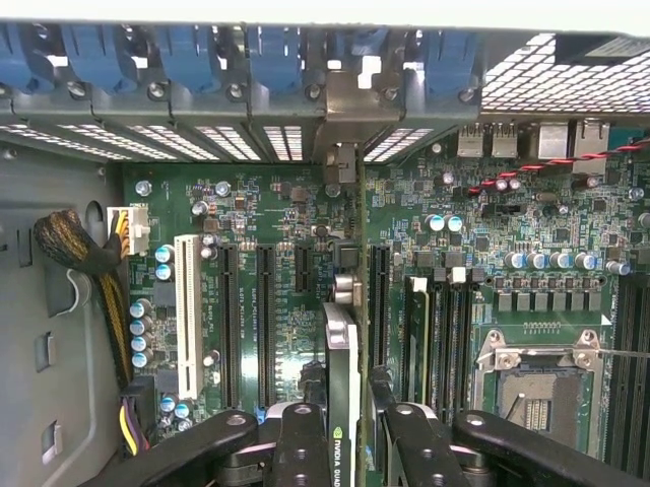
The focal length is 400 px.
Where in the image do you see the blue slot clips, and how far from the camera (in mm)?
(194,61), 91 mm

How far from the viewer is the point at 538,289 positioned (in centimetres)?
22.5

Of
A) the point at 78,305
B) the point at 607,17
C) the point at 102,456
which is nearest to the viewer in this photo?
the point at 607,17

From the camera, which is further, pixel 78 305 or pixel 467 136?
pixel 467 136

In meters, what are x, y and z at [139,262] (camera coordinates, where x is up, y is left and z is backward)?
(-0.007, 0.099, -0.214)

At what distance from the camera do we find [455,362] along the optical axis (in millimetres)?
226

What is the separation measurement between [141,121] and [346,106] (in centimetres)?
5.7

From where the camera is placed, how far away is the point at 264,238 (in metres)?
0.216

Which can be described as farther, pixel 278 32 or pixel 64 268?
pixel 64 268

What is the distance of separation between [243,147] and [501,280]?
0.516 ft

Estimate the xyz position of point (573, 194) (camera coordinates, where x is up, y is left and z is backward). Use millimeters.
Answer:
(30, -140, -222)

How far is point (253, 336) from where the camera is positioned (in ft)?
0.725

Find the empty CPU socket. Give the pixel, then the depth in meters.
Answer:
(539, 391), 0.230 meters

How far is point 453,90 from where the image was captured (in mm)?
101

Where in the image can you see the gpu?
(343, 375)

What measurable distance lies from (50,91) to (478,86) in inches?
4.38

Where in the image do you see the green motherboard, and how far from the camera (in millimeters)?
[284, 203], 215 millimeters

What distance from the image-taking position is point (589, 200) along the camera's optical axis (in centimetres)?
22.3

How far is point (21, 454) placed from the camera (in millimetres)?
147

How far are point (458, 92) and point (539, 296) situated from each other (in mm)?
160

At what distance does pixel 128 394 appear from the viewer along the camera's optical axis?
201 millimetres
